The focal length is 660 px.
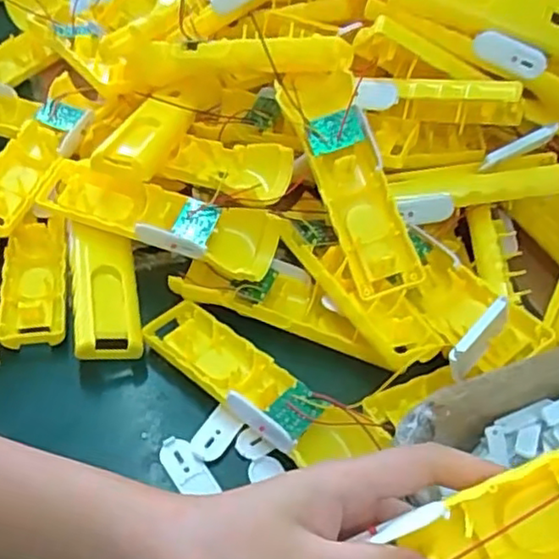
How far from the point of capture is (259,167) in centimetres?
46.7

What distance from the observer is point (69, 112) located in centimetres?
51.4

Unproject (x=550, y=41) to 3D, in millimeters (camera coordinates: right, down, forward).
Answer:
(181, -159, 459)

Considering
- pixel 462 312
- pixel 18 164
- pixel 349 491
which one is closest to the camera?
pixel 349 491

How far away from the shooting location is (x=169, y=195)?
17.40 inches

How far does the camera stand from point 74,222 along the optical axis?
0.453 metres

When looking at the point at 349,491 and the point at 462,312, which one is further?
the point at 462,312

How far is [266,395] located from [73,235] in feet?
0.604

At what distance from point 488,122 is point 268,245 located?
7.02 inches

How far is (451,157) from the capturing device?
18.67 inches

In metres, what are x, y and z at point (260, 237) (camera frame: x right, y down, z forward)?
(-0.013, -0.028, 0.443)

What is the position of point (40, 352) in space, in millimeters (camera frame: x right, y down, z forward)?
(-156, 48, 420)

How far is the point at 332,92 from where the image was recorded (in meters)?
0.486

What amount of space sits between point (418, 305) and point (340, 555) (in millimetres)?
228

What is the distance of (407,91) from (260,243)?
0.468 ft

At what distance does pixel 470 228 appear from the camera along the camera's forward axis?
480 mm

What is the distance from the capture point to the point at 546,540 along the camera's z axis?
0.245 meters

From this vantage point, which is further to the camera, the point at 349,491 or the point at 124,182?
the point at 124,182

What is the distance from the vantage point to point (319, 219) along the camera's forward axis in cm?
45.4

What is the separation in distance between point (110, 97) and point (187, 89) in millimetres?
63

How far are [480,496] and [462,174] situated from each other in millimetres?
265

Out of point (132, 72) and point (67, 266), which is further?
point (132, 72)

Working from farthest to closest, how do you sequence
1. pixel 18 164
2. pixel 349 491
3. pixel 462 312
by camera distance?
pixel 18 164
pixel 462 312
pixel 349 491
